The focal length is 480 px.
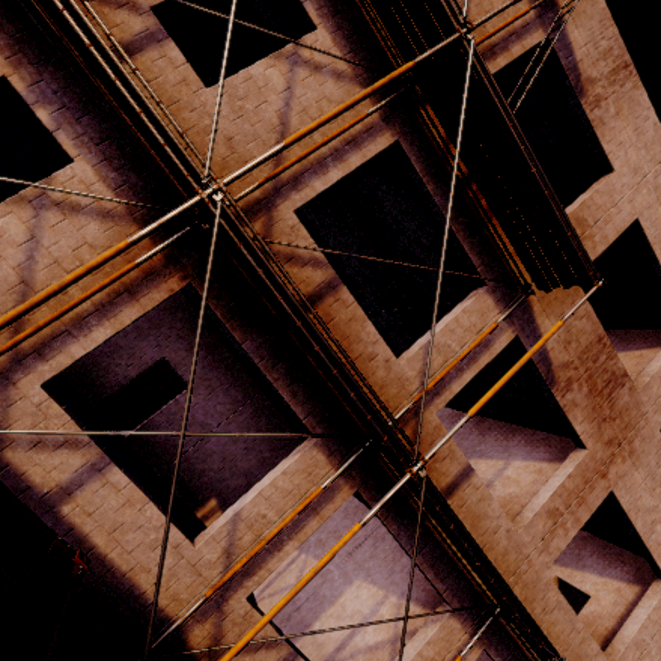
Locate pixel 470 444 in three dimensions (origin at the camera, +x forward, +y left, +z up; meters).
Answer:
(12.56, -3.78, -3.07)

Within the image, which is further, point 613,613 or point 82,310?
point 613,613

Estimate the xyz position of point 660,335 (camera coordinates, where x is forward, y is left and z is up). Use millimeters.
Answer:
(11322, -8211, -114)

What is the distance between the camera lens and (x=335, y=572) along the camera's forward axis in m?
11.7

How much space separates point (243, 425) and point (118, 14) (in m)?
10.9

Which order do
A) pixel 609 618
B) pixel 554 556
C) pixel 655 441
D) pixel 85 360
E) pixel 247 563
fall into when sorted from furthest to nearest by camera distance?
pixel 85 360
pixel 609 618
pixel 655 441
pixel 554 556
pixel 247 563

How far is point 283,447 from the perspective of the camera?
15.3 m

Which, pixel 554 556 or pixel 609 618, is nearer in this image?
pixel 554 556

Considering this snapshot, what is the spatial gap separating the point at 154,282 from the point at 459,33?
16.8 ft

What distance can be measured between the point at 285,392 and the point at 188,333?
810 centimetres

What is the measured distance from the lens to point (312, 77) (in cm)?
738

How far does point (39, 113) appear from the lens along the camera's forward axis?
625 centimetres

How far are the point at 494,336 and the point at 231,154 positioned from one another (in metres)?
5.24

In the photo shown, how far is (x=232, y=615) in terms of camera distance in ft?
22.6

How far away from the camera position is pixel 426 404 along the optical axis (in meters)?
7.95

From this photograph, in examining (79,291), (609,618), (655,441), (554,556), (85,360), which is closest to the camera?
(79,291)

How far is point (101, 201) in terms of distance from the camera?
254 inches

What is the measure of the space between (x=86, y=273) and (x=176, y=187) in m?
2.19

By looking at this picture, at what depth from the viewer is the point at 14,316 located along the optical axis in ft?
15.1

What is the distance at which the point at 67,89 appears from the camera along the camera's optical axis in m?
6.35

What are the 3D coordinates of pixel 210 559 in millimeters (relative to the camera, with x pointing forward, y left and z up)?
(6802, 1653, -3194)

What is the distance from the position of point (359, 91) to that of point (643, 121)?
21.3ft

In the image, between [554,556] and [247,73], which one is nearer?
[247,73]
